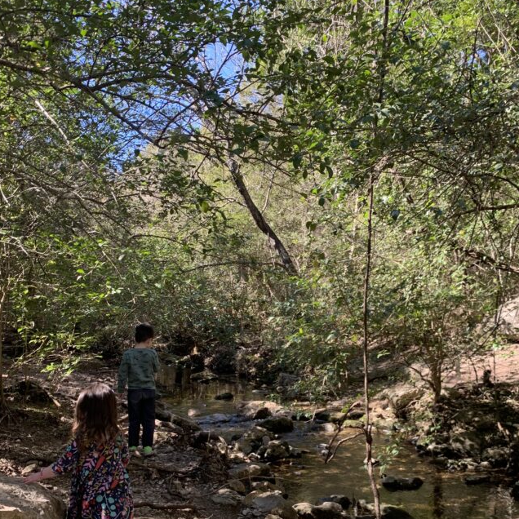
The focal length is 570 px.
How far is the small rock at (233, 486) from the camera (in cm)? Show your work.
Endpoints: (218, 489), (247, 492)
Physical span ≈ 38.1 cm
Apparent span = √((247 − 218)² + (492 − 489)²) = 29 px
Distance from the camera = focal length × physical span / apparent span = 570 × 38.1 / 29 = 748.9 cm
